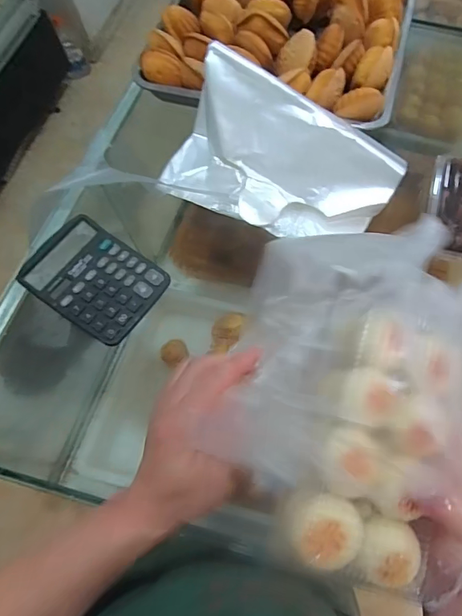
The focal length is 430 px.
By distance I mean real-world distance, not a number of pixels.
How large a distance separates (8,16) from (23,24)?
0.055 metres

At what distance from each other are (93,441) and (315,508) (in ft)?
2.070

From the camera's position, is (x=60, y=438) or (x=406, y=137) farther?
(x=406, y=137)

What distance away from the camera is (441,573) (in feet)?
0.894

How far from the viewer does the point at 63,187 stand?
0.642 m

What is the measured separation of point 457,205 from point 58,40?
2.161 meters

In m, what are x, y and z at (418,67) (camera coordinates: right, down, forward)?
(0.494, -0.624, 1.077)

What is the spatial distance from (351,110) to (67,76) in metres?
2.028

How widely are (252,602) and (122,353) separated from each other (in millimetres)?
597

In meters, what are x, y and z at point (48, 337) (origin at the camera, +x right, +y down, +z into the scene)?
(-0.370, 0.067, 0.955)

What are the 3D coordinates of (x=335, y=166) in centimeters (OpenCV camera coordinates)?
(14.4, -18.7, 56.2)

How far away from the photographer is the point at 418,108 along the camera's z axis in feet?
3.317

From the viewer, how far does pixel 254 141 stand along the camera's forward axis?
0.586m

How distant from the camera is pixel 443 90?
1.052 metres

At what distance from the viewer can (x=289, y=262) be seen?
12.63 inches

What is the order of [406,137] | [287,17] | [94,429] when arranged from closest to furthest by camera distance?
[287,17] < [94,429] < [406,137]

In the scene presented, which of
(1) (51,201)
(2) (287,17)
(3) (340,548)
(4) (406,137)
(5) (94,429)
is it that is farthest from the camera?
(4) (406,137)

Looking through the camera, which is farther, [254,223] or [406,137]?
[406,137]

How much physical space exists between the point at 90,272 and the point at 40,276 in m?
0.057

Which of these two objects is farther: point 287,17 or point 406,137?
point 406,137

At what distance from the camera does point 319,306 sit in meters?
0.336

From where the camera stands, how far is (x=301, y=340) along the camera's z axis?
0.326 metres

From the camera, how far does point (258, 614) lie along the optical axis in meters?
0.327
